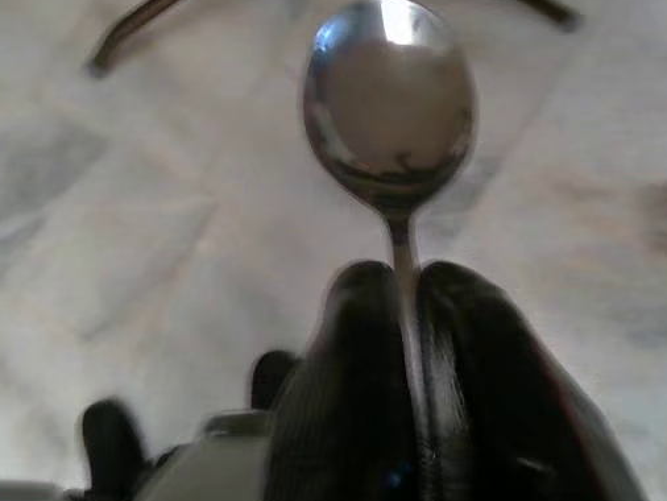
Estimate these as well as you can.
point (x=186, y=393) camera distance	66 cm.
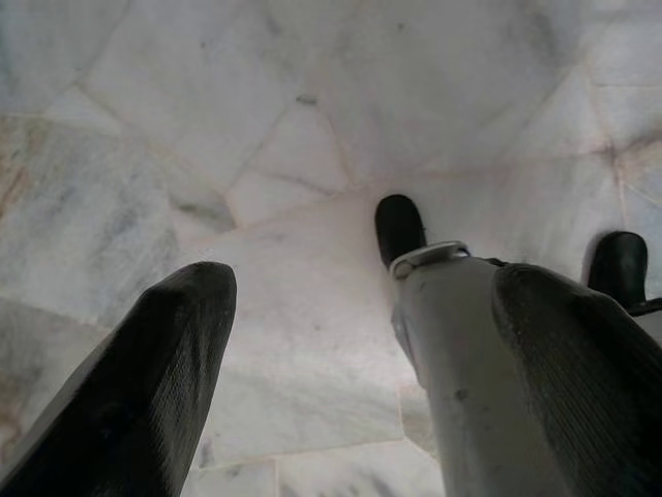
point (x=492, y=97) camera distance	64 cm.
